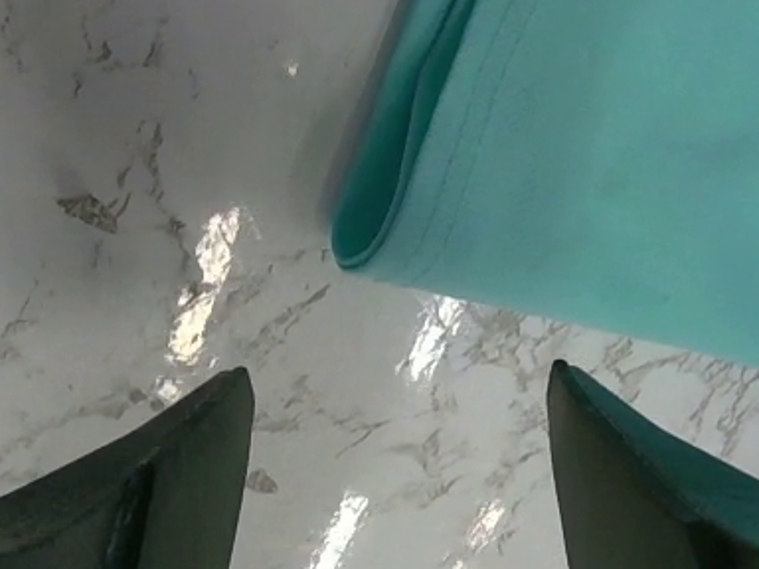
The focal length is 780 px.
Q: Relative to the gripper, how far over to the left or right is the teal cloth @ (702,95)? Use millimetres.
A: 76 millimetres right
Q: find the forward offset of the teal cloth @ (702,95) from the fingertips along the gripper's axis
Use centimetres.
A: 8.0 centimetres
